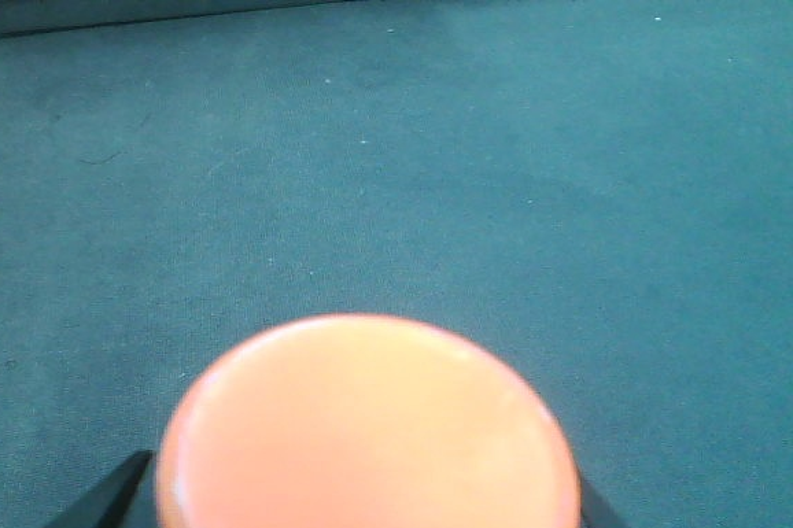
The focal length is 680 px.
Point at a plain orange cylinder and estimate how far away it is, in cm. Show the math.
Pixel: (368, 473)
Edge pixels: (155, 486), (579, 486)
Size in the image = 579 − 155 = 424 px
Physical size ≈ 4.8 cm
Distance from the camera = focal length × physical size / size in the image = 680 × 4.8 / 424 = 7.7 cm
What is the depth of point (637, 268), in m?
0.560
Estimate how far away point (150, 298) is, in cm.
56.9
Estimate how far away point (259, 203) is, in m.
0.638
